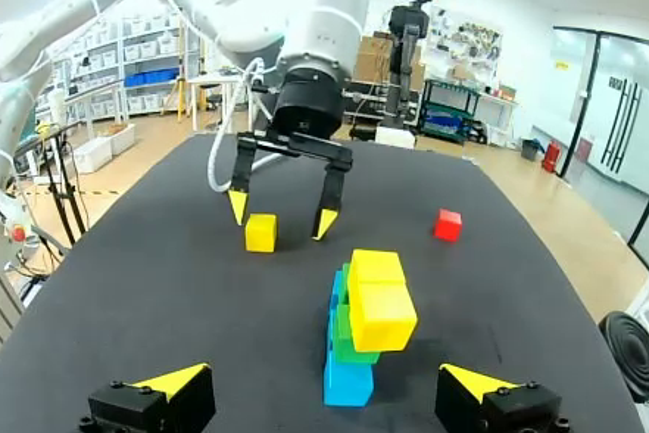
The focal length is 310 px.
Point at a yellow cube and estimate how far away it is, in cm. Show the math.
Pixel: (262, 226)
Endpoints: (261, 214), (261, 251)
Apparent span = 251 − 214 = 37 px
Real span ≈ 4.0 cm
Depth = focal length × real span ÷ apparent span = 310 × 4.0 ÷ 37 = 33.5 cm
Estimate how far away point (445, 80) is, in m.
3.582
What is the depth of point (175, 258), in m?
0.308
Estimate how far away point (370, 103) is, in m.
3.358
